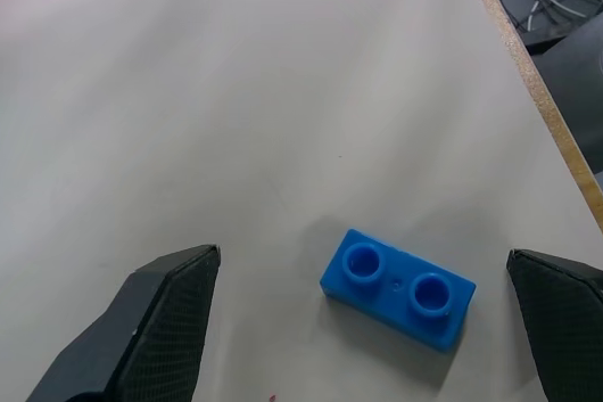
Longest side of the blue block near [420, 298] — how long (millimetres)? approx. 31 mm
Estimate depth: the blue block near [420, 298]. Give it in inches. approx. 3.8 in
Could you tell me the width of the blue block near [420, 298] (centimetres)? approx. 1.6 cm
